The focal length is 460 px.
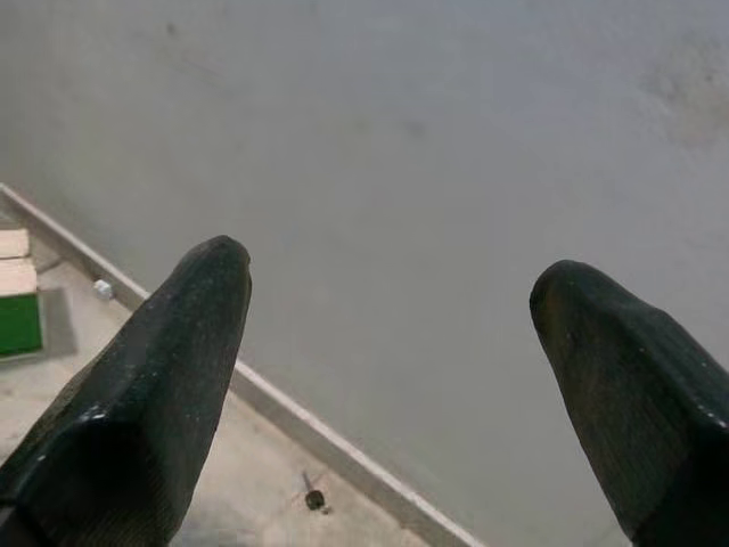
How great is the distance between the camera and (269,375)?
88.3 cm

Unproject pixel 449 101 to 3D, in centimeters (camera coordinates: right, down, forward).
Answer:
(8.5, -17.3, 50.7)

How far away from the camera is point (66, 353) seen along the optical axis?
0.913 metres

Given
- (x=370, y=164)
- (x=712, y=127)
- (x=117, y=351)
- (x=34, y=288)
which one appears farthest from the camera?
(x=34, y=288)

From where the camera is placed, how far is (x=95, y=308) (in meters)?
1.005

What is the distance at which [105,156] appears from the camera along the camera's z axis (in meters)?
0.884

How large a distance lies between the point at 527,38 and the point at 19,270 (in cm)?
92.4

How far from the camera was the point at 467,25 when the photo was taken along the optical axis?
0.470 m

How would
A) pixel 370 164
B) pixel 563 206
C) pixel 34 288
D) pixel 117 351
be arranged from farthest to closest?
pixel 34 288, pixel 370 164, pixel 563 206, pixel 117 351

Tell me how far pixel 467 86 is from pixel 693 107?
20.3 centimetres

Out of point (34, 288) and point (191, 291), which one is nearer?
point (191, 291)

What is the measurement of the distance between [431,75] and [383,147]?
102 millimetres

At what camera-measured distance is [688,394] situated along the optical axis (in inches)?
2.36

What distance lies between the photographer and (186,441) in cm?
6.8

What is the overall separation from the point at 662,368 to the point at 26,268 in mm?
1047

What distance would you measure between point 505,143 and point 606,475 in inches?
18.08

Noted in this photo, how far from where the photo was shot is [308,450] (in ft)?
2.911

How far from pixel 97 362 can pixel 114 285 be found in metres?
1.094

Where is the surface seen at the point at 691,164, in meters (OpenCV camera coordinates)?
(0.288, -0.087, 0.421)

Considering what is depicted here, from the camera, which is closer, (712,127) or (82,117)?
(712,127)

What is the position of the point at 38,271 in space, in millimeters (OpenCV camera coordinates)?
(-749, 24, 1036)

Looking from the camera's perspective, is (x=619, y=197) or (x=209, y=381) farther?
(x=619, y=197)

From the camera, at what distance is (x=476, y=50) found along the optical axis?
0.474 m
